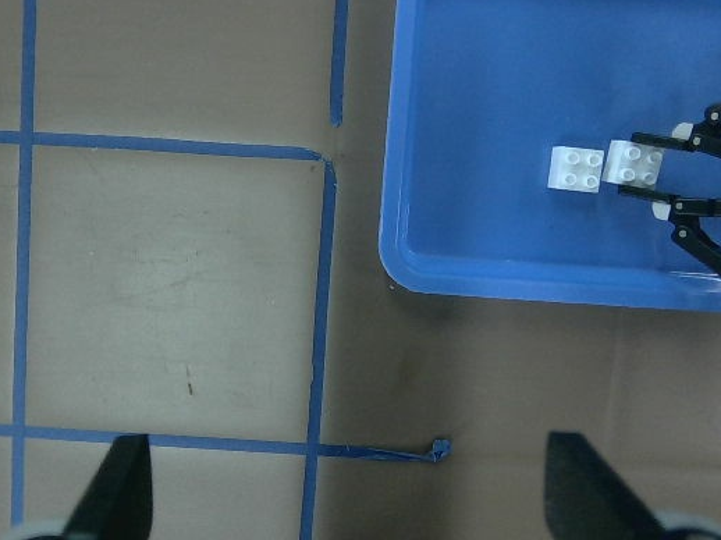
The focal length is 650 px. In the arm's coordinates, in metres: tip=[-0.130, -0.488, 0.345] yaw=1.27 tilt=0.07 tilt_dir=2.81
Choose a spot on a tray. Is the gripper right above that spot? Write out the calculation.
Tray: at (537, 42)
Where the gripper would land: (320, 262)
Offset right in the picture ≈ 0.171 m
Offset up in the picture ≈ 0.167 m
Picture right, in the arm's axes = (cos(yaw), sin(yaw)) = (cos(1.27), sin(1.27)) = (0.296, 0.955)
Picture up, in the arm's axes = (-sin(yaw), cos(yaw)) = (-0.955, 0.296)
Move = offset right × picture right + offset up × picture up = 0.171 × (0.296, 0.955) + 0.167 × (-0.955, 0.296) = (-0.109, 0.213) m
Goal = tip + move = (-0.130, -0.488) + (-0.109, 0.213) = (-0.239, -0.275) m
Length of the move = √((-0.109)² + 0.213²) = 0.239 m
Lined up (within 0.02 m)? 0.239 ≥ 0.02, so no
